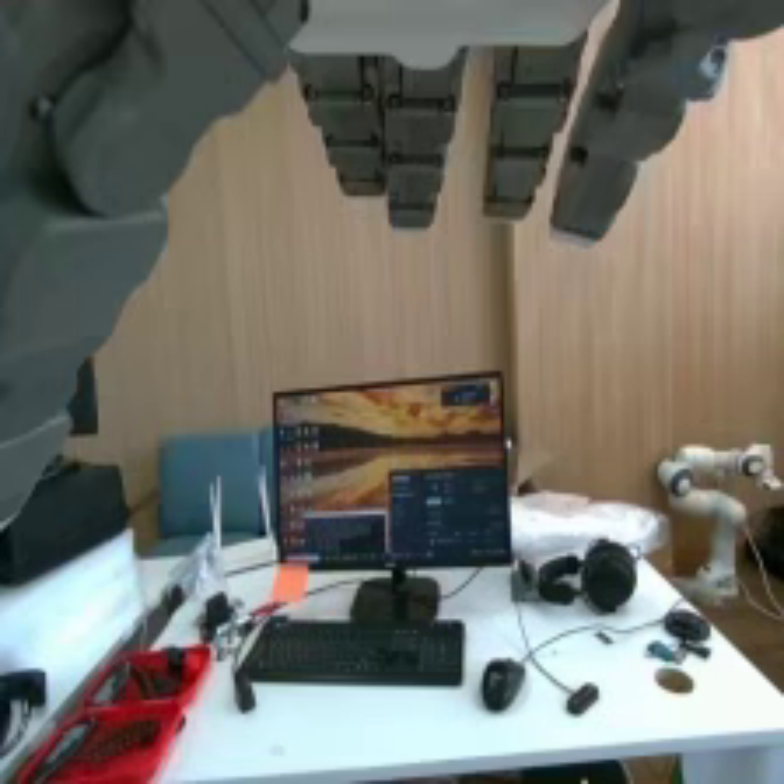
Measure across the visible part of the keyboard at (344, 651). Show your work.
Actual span ≈ 41.6 cm
Edge pixels: (254, 648), (460, 655)
Apparent span = √((460 - 254)² + (655 - 648)²) = 206 px
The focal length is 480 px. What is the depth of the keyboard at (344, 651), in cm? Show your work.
Depth = focal length × actual span / apparent span = 480 × 41.6 / 206 = 96.9 cm
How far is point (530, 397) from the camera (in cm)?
247.6
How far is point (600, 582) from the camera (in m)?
0.987
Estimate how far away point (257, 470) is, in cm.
240.0
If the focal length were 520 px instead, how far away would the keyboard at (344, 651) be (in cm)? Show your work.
Depth = focal length × actual span / apparent span = 520 × 41.6 / 206 = 105.0 cm
